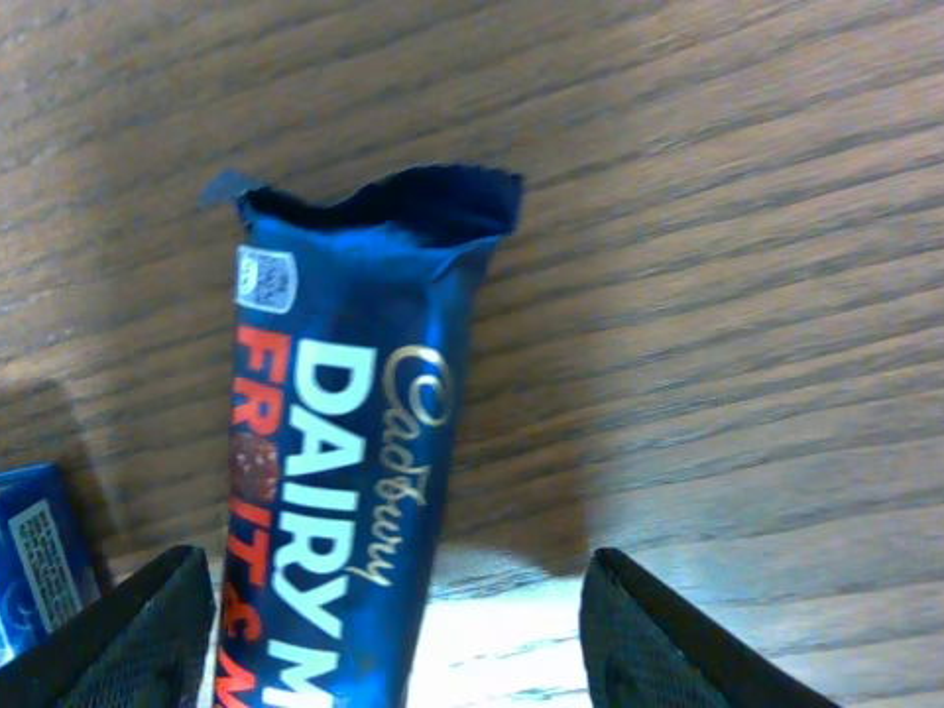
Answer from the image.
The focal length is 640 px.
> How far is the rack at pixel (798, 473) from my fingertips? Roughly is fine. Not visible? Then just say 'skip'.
skip
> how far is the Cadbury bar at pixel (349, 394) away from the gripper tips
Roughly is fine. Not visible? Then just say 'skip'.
3 cm.
